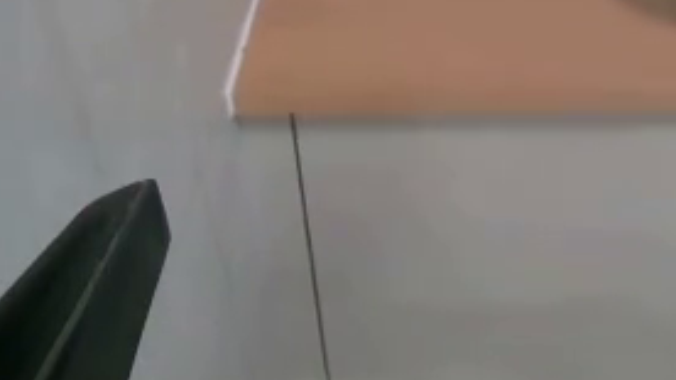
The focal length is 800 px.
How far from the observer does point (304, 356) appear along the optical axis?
2.170 ft

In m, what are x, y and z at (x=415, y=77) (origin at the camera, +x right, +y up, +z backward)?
(0.047, 0.067, -0.480)

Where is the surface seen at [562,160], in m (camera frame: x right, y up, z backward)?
(0.148, 0.019, -0.519)

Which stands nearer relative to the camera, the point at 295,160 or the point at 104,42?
the point at 104,42

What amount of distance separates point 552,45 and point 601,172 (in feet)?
0.31

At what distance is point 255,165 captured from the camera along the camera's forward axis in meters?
0.53

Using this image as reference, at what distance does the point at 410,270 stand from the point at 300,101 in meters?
0.17

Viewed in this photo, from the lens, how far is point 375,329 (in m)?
0.64

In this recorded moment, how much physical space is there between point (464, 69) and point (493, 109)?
1.18 inches

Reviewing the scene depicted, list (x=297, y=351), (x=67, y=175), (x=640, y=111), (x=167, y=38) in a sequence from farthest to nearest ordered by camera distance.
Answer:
(x=297, y=351)
(x=640, y=111)
(x=167, y=38)
(x=67, y=175)

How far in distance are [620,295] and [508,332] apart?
94 mm

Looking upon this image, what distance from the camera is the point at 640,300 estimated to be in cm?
60.8

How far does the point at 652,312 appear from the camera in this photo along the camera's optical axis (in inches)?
24.28

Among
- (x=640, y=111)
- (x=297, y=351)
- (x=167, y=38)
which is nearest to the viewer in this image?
(x=167, y=38)

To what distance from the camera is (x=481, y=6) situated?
53.7 centimetres

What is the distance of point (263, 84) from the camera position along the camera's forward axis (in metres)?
0.48

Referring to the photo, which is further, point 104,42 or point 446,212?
point 446,212

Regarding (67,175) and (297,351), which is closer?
(67,175)

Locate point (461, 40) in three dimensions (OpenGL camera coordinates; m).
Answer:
(0.079, 0.093, -0.502)

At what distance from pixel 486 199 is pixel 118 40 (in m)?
0.30

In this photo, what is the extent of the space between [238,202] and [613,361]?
0.37 meters

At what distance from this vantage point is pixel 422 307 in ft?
2.03

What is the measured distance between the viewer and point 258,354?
55.5cm
